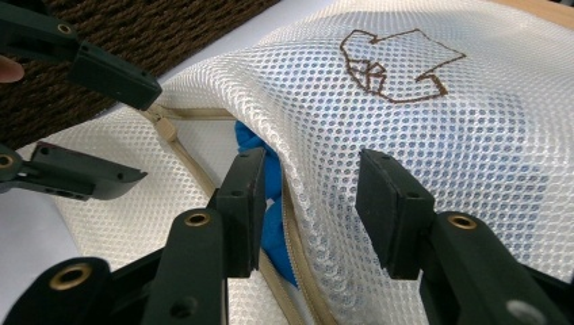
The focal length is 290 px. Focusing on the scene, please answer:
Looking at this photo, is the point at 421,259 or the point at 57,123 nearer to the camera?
the point at 421,259

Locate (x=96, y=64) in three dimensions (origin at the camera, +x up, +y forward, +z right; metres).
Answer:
(0.048, 0.141, -0.091)

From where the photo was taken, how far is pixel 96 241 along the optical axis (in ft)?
0.60

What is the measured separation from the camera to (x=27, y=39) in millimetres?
131

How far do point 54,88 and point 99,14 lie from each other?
0.06 m

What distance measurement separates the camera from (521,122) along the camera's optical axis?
0.14 meters

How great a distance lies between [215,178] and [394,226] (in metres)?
0.13

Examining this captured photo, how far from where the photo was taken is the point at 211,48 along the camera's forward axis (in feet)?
0.93

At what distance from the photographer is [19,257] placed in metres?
0.18

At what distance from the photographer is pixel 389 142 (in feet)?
0.40

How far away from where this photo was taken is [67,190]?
11.8 cm

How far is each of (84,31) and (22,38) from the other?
89mm

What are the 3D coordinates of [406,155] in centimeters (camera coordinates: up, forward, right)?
(0.3, 12.0, 5.0)

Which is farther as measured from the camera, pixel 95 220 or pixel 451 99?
pixel 95 220

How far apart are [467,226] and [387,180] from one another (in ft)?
0.07

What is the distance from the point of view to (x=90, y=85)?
0.488 feet

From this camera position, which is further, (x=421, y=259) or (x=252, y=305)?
(x=252, y=305)

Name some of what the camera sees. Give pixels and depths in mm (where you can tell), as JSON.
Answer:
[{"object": "blue cloth", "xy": [271, 224], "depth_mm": 147}, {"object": "brown shirt drawing", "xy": [398, 61]}]
